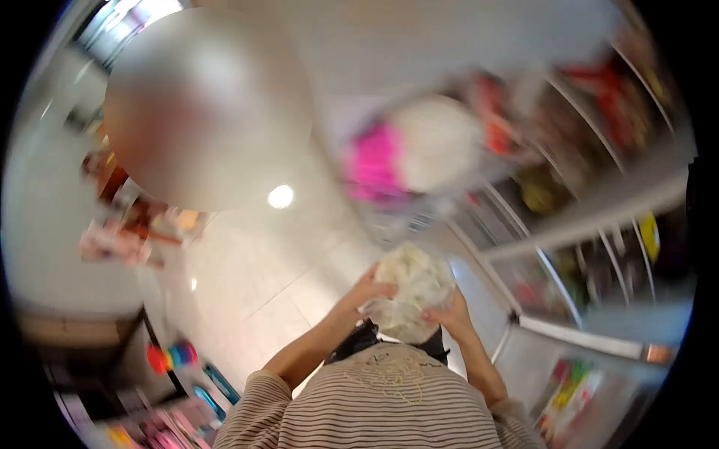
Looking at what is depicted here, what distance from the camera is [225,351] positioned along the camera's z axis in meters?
1.224

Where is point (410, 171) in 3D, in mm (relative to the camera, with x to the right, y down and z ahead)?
(71, -54, 268)

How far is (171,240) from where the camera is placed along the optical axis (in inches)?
52.10

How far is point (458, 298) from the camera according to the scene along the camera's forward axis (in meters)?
0.373

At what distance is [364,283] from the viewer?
406 millimetres

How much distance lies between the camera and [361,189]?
28.1 cm

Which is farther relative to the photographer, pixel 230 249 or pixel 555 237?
pixel 230 249

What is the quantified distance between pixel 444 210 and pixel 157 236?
1863 millimetres

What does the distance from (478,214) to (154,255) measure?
2.087 m

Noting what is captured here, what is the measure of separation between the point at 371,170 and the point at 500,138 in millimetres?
189

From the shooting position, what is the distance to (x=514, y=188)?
0.659 m

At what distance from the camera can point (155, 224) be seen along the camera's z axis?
1.257 meters

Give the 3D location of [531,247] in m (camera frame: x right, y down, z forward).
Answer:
(0.725, 0.127, 0.718)

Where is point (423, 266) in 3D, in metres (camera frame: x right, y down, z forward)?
(0.121, 0.086, 0.373)

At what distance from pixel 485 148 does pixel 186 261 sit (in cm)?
184.2

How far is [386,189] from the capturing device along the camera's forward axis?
0.280 meters

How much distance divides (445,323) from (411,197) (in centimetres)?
23.1

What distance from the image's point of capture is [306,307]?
1.262 meters

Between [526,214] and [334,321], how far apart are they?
27.89 inches
